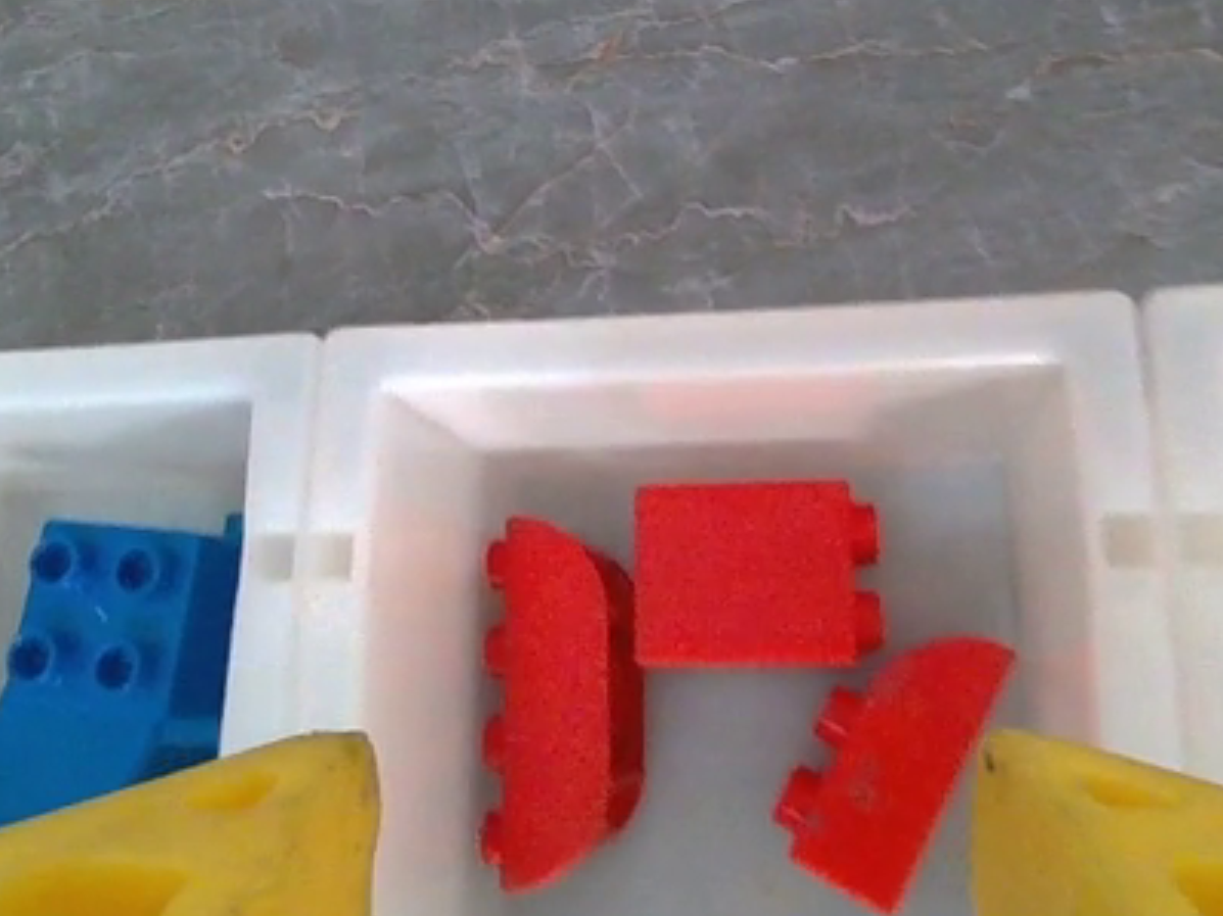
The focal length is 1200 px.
Someone wants to drag the red studded plastic brick at (568, 730) to the red lego at (859, 816). Do they drag it right or left in the picture?
1. left 2. right
2.

I need to know whether the red lego at (859, 816) is narrow enough for fingers that open to 5.9 centimeters. Is it?
1. Yes 2. No
1.

